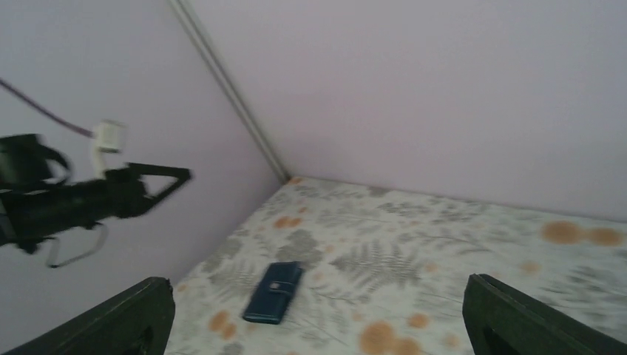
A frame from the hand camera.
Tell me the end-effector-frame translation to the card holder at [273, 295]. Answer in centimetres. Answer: left by 7.6 / down by 30.9 / forward by 30.3
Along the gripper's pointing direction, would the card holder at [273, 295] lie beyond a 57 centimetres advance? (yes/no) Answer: no
